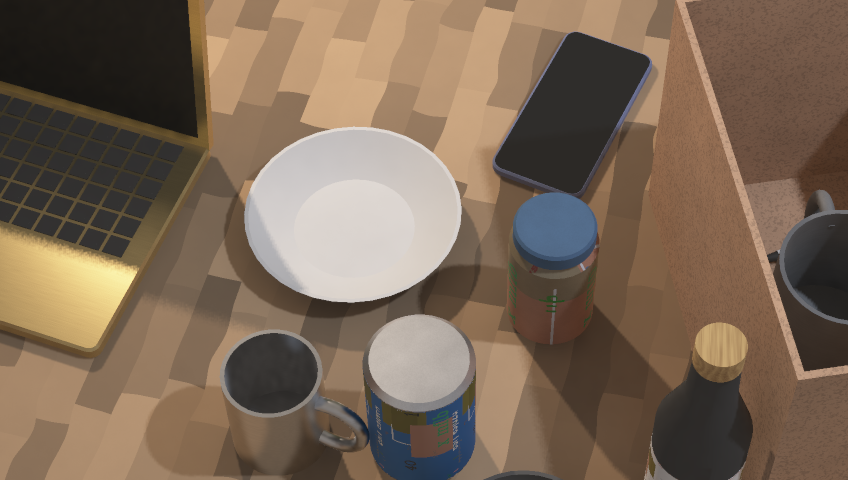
**Please check if the phone's width goes beyond 0.1 m.**
no

**Camera distance of the phone? Roughly is fine.**
The depth is 1.4 m.

